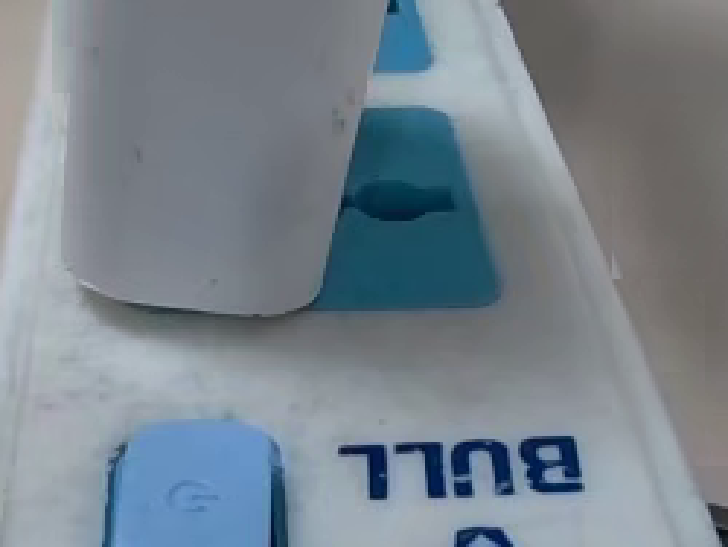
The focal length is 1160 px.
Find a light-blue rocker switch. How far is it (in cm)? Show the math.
Position in the image: (187, 539)
Endpoints: (106, 535), (281, 535)
Size in pixels = 281 - 106 = 175 px
True size ≈ 1.1 cm
Distance from the camera = focal length · true size / size in pixels = 1160 · 1.1 / 175 = 7.3 cm
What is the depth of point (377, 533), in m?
0.078
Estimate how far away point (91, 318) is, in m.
0.091
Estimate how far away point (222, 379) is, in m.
0.087
